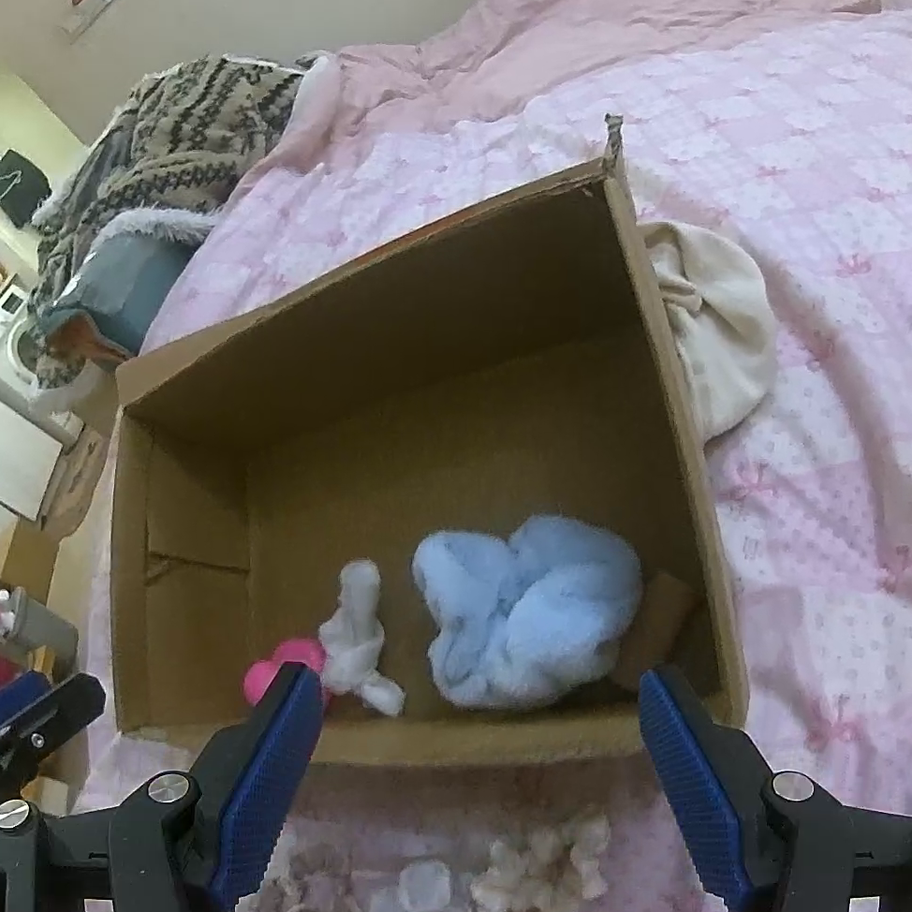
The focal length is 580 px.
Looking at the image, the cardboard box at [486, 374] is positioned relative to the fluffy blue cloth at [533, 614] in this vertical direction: up.
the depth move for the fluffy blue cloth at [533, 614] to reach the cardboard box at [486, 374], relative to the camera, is farther
